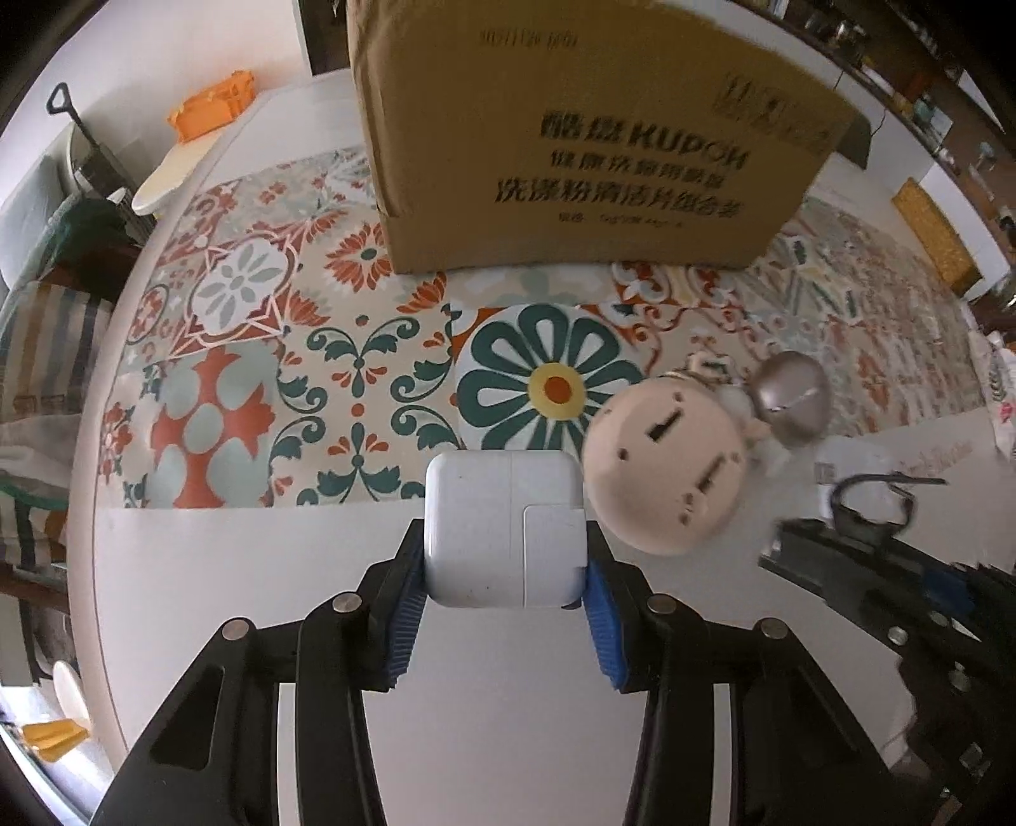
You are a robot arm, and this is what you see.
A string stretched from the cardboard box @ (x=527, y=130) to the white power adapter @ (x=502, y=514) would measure 0.136 m.
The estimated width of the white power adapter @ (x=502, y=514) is 0.044 m.
